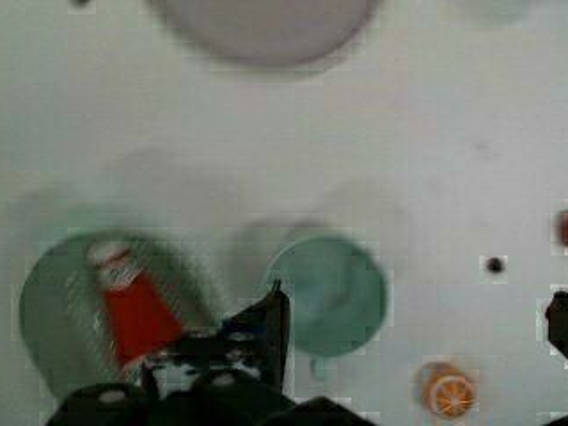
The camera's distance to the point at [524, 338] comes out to 520 millimeters.
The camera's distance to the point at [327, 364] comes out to 534 millimeters.
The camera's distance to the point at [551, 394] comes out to 516 millimeters.
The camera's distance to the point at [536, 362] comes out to 518 millimeters.
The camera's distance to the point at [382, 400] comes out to 529 millimeters.
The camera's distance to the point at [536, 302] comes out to 521 millimeters.
